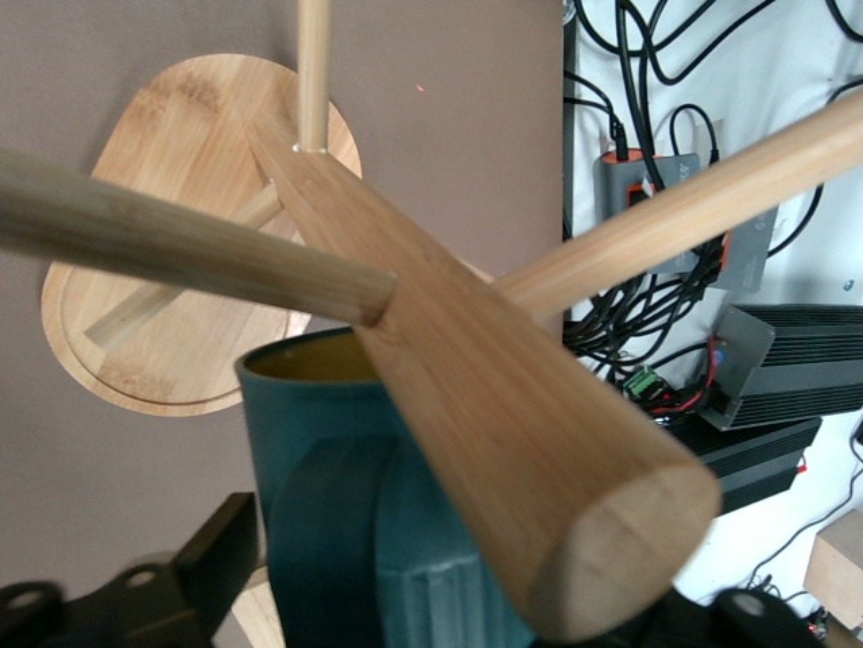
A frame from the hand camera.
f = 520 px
Calculate the gripper-frame translation, excluding approach, that aligns the gripper with the cup at x=339, y=461. (in cm) Round it. Format: JSON Count left and down as positive.

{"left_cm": 1, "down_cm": -4}

Calculate the gripper-frame translation, excluding approach, that aligns the gripper with the wooden post at x=499, y=447. (in cm) Round it. Format: JSON Use signs: + is left and down.

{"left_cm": -2, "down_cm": -6}

Quick one: depth of the cup at x=339, y=461? (in cm) Round it. Format: JSON

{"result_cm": 9}

